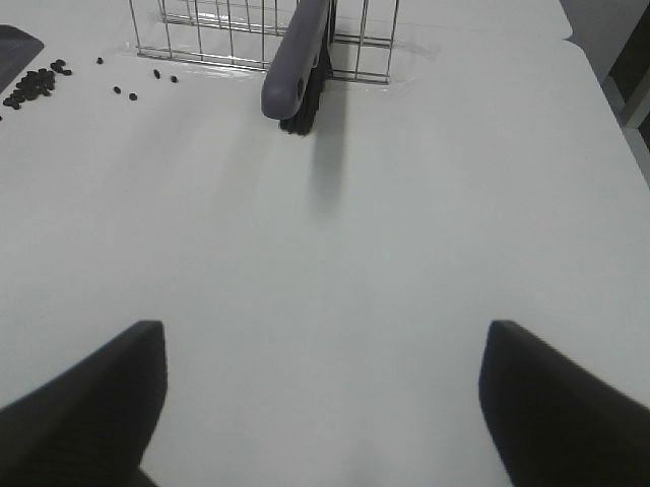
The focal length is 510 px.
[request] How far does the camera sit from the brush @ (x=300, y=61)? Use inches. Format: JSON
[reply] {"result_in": 14.8}
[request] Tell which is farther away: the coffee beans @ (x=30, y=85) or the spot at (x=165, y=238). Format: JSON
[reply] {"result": "coffee beans @ (x=30, y=85)"}
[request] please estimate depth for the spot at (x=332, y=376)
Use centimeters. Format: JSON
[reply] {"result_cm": 35.2}
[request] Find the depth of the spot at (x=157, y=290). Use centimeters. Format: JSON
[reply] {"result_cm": 38.8}
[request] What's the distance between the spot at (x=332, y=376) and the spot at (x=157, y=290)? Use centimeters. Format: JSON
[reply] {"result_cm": 14.8}
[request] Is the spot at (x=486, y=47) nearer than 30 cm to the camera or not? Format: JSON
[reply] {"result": false}
